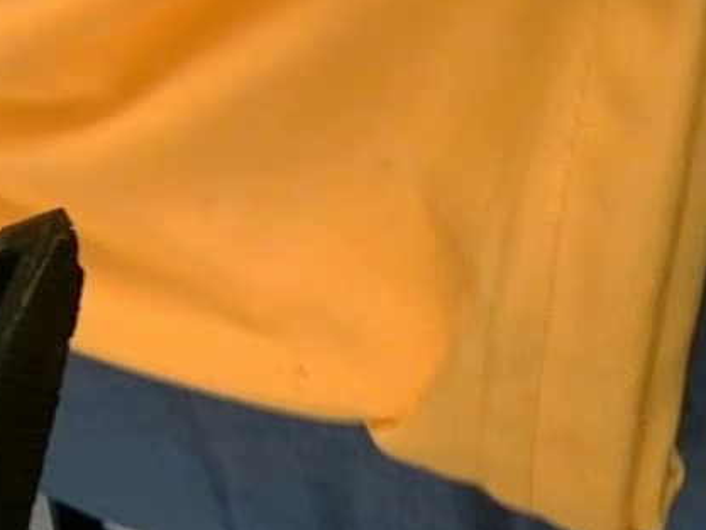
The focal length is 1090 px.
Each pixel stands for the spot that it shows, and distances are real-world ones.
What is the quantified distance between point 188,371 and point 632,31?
95mm

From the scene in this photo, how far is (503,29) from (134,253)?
0.258ft

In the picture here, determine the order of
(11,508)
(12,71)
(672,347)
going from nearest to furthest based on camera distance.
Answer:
(11,508), (672,347), (12,71)

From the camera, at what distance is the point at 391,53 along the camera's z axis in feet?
0.48

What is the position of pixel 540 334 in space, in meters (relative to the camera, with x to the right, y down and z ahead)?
(0.026, 0.009, 0.149)

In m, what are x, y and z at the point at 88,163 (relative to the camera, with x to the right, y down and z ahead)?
(-0.043, -0.017, 0.180)

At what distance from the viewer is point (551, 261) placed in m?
0.14

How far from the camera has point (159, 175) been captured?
0.573 feet

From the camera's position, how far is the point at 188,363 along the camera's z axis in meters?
0.19

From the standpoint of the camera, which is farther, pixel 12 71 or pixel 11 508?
pixel 12 71

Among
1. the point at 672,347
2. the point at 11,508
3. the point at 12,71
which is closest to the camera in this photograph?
the point at 11,508

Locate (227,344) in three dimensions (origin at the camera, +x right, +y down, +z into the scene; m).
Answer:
(-0.020, 0.013, 0.182)

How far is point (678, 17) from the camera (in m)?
0.12

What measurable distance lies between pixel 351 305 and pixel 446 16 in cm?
4.8

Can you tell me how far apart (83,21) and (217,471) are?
99 mm

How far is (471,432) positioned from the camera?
0.16 metres

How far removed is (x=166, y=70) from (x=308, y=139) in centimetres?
2.6

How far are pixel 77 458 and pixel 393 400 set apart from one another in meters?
0.11

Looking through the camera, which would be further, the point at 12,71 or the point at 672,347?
the point at 12,71

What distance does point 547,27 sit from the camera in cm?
13.4

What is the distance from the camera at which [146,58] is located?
0.17 m

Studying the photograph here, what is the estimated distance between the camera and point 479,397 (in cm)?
15.7
